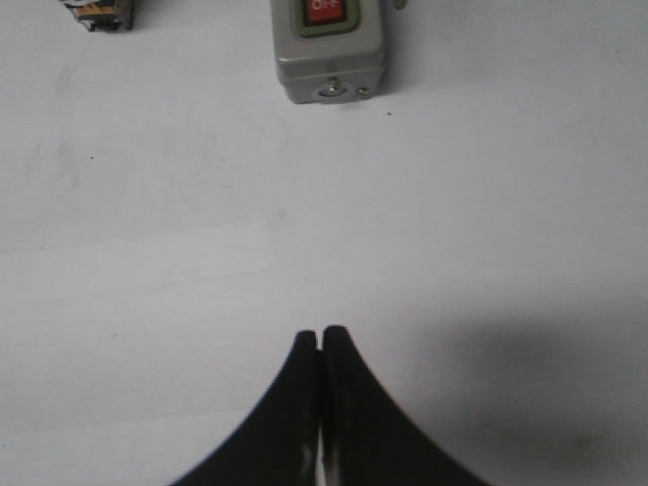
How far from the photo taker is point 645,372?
26.1 cm

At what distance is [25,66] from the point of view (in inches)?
12.78

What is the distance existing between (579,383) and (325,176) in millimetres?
176

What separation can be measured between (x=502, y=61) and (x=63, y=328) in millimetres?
302

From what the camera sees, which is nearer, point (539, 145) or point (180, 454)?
point (180, 454)

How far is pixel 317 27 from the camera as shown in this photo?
25.9 cm

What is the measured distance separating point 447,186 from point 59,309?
234 mm

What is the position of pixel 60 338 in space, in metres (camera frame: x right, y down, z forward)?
(-0.147, 0.061, 0.285)

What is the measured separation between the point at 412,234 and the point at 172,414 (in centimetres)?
16.6

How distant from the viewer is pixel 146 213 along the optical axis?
0.980ft

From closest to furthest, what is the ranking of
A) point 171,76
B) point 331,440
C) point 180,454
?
point 331,440, point 180,454, point 171,76

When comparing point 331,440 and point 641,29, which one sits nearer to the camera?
point 331,440

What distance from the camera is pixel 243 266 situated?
0.945 feet

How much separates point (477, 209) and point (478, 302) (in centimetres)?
5.3

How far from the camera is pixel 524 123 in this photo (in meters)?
0.295

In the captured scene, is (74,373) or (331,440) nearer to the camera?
(331,440)

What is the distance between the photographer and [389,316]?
277mm

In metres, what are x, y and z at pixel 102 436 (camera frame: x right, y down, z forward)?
(-0.118, 0.111, 0.272)

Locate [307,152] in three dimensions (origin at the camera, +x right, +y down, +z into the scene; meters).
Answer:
(-0.008, -0.048, 0.301)

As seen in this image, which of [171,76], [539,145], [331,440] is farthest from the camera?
[171,76]

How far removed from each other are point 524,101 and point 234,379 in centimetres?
23.3

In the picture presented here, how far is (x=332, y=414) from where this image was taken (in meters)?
0.088

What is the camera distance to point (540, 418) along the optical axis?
10.25 inches
